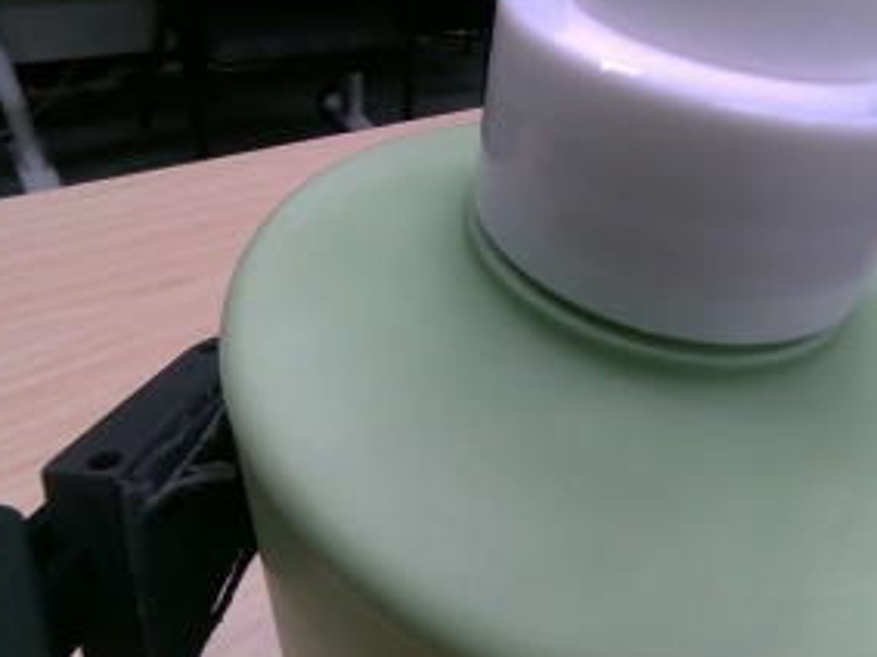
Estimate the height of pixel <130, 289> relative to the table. roughly 0.0 cm
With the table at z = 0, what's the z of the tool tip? roughly 14.6 cm
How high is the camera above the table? roughly 22.4 cm
